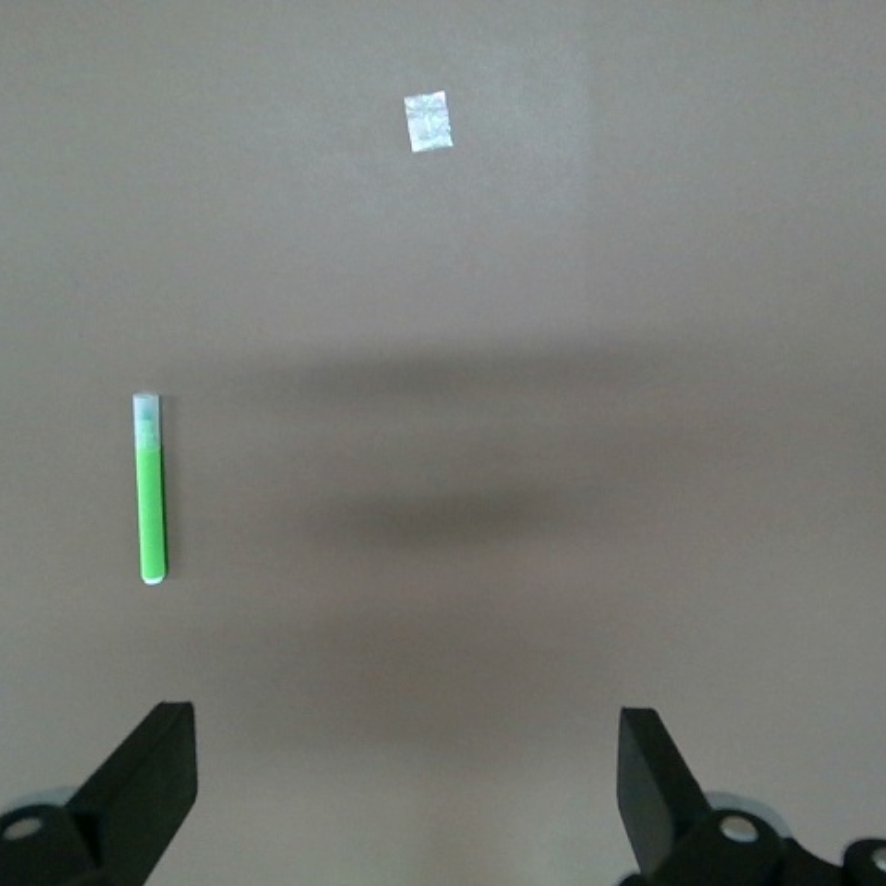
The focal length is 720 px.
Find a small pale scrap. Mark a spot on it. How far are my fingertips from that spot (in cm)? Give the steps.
Where the fingertips would meet: pixel (409, 721), depth ≈ 16.4 cm
Small pale scrap: pixel (432, 124), depth ≈ 40.6 cm
Forward = object depth - fingertip depth = 40.6 - 16.4 = 24.2 cm
Right of the fingertips ≈ -0.2 cm
Down from the fingertips ≈ -24.8 cm
Distance = sqrt(forward^2 + right^2 + down^2) = sqrt(24.2^2 + (-0.2)^2 + (-24.8)^2) = 34.7 cm
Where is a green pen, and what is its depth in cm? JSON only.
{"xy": [152, 504], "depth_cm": 47.2}
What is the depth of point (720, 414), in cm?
45.4
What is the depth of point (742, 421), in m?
0.456
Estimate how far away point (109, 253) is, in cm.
42.9
